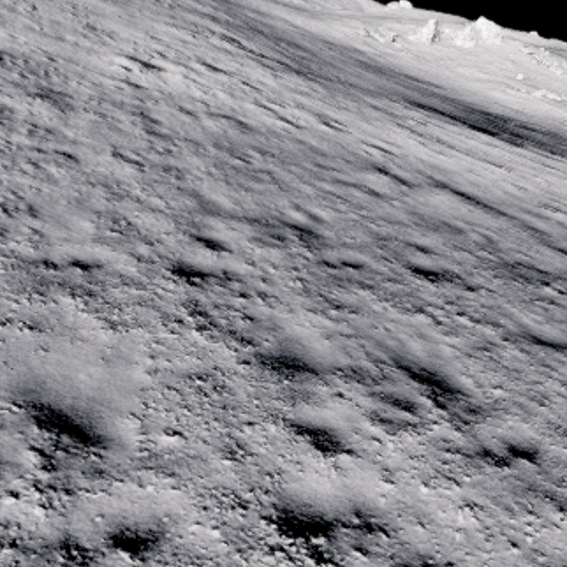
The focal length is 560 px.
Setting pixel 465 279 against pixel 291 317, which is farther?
pixel 465 279

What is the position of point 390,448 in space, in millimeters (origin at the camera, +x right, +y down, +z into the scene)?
(1107, 1661, 5804)

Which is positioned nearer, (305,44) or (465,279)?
(465,279)

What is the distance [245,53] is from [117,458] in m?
24.0

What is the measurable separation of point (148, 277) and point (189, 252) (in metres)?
0.99

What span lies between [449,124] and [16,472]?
23508 mm

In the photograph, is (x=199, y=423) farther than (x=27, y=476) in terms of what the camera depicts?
Yes

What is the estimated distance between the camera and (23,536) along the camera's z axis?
4.31 m

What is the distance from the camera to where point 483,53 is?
2144 inches

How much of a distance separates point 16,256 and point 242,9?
43584mm

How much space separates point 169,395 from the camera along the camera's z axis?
230 inches

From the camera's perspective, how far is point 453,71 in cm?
4944

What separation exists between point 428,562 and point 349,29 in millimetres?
55644

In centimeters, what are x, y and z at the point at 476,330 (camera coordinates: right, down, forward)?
(291, 68, 832)

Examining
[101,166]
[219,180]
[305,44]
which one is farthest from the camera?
[305,44]

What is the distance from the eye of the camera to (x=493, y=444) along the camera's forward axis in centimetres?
616

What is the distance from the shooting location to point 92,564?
13.8ft

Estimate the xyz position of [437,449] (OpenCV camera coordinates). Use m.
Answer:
(1.63, 1.72, 5.92)

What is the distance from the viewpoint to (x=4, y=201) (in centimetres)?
864

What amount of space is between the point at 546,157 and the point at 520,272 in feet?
51.2

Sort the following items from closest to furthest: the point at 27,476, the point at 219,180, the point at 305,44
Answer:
the point at 27,476
the point at 219,180
the point at 305,44

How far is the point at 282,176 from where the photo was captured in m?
12.4

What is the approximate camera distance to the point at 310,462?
5.43 m
